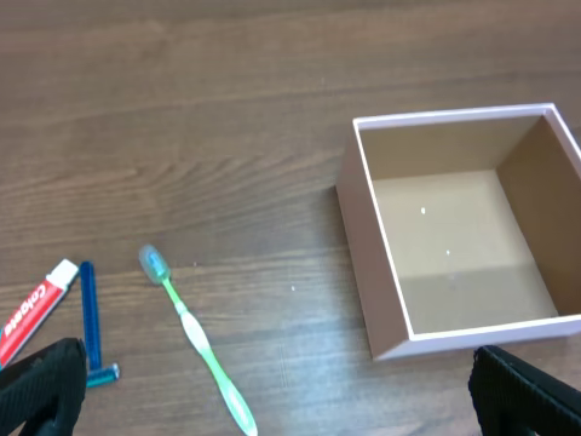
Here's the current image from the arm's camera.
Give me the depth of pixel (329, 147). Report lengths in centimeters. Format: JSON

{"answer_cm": 45.4}

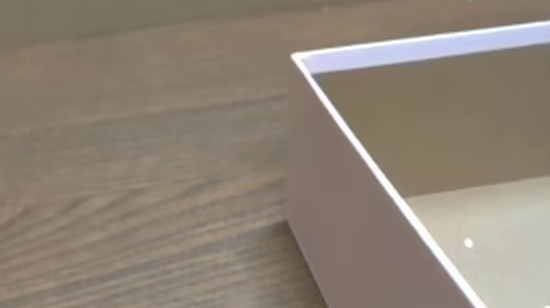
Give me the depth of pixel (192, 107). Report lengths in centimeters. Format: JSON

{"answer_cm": 48.3}

